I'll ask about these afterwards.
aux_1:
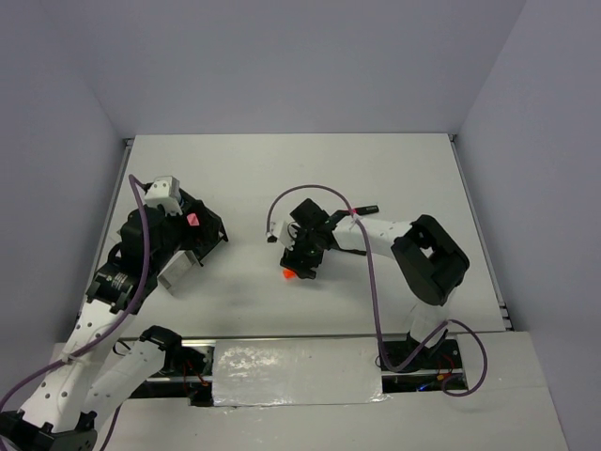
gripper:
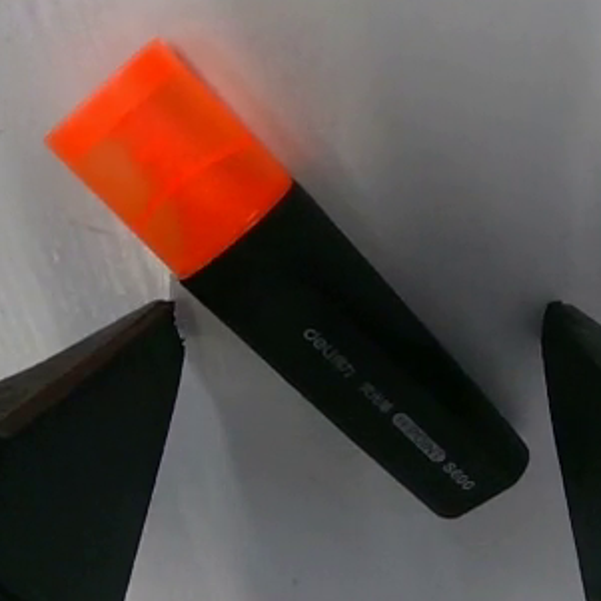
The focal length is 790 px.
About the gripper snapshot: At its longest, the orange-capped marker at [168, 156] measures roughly one hundred three millimetres.
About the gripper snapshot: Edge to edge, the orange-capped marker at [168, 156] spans twenty-four millimetres.
